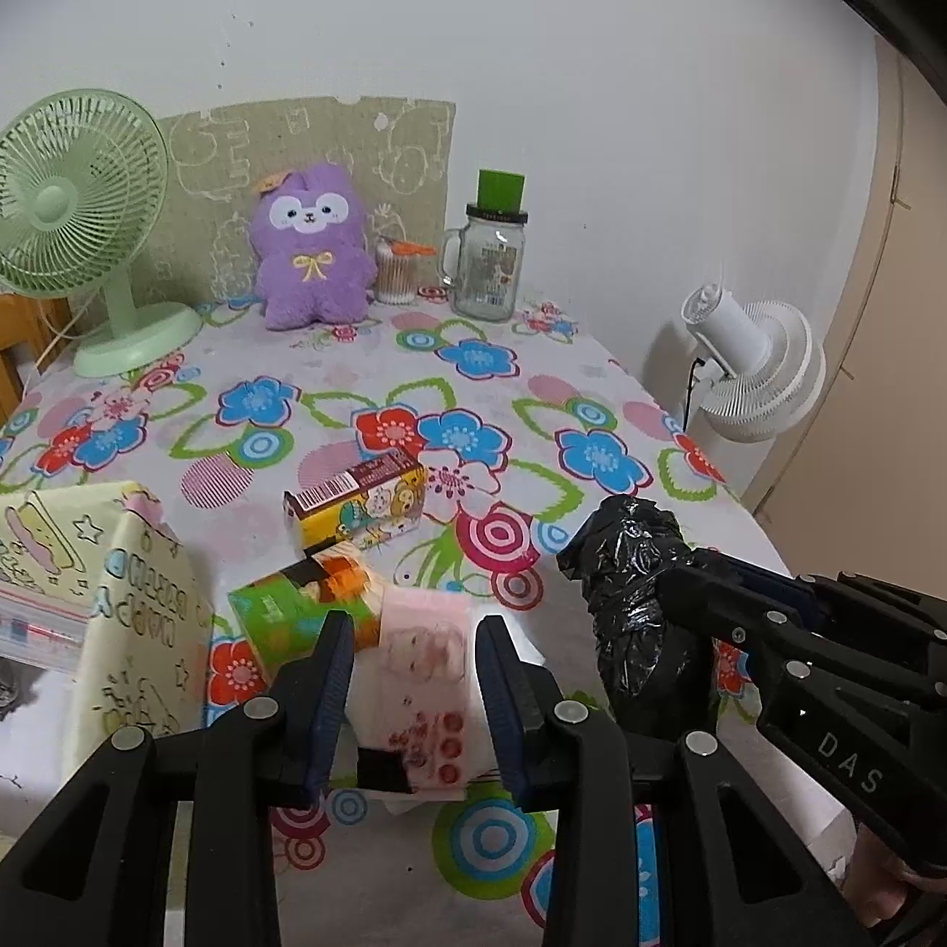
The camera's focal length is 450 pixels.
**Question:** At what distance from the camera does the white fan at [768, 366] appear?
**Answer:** 53.9cm

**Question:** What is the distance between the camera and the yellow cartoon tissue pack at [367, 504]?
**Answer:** 22.5cm

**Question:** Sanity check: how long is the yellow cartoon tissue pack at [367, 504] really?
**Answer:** 7.6cm

